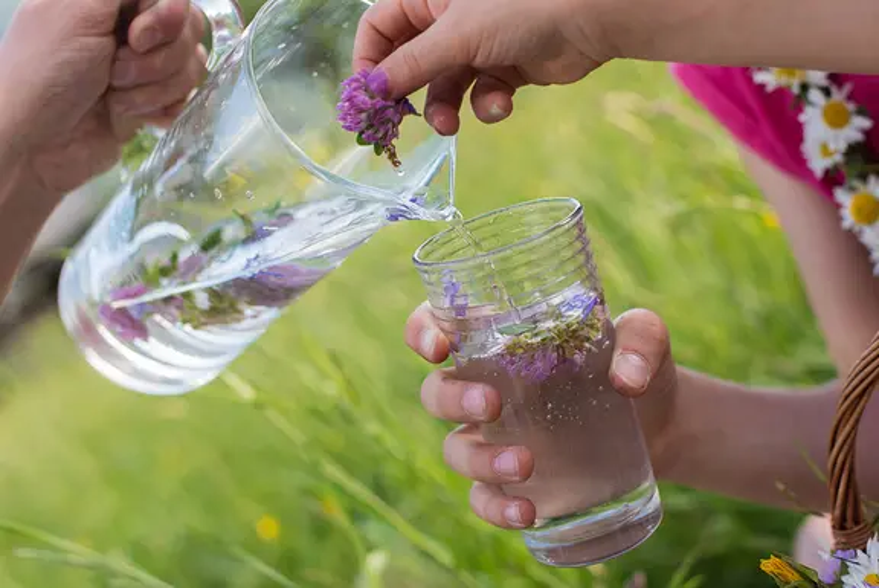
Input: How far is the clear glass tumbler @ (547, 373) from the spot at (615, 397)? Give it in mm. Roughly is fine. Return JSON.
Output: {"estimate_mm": 36}
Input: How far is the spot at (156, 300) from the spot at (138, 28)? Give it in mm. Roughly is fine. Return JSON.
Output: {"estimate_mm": 128}
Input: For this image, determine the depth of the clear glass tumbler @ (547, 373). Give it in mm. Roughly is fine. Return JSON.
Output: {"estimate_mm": 653}
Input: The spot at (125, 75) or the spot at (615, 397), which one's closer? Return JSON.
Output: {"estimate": "spot at (615, 397)"}
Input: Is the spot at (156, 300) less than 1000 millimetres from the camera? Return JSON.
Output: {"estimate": true}
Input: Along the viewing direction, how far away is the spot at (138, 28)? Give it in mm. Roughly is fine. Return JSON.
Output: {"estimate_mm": 826}
